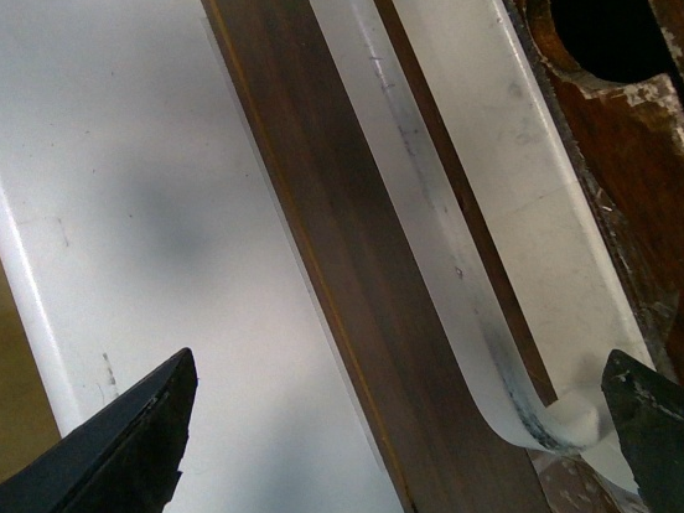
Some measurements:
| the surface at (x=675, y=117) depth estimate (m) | 0.090 |
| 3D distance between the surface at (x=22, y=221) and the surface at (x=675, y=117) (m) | 0.239 |
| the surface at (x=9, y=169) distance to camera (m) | 0.219 |
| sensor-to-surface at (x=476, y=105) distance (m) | 0.116 |
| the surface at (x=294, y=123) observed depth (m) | 0.224 |
